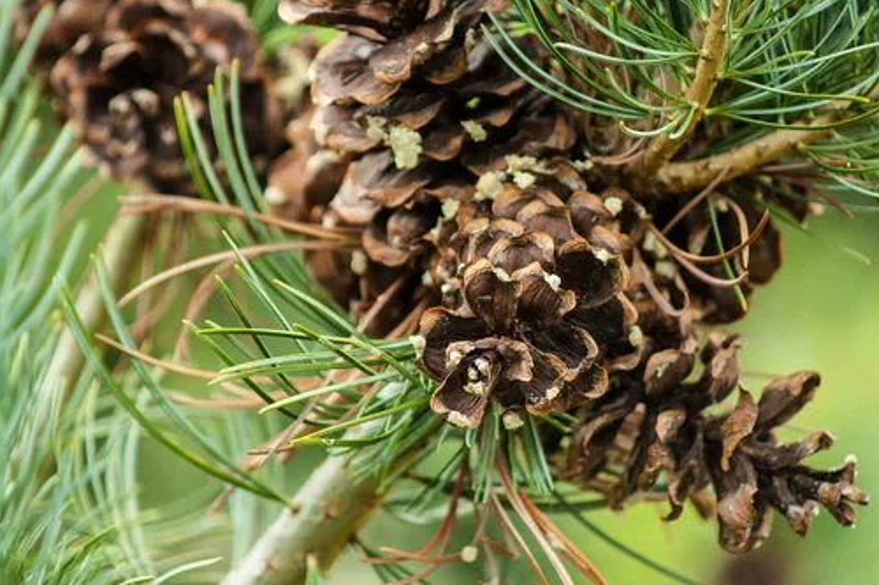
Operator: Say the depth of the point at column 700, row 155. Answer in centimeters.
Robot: about 34.4 cm
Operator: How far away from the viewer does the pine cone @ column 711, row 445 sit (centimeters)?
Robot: about 33.4 cm
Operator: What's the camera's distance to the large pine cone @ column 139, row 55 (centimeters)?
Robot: about 41.9 cm
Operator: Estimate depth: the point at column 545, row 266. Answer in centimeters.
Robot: about 31.4 cm
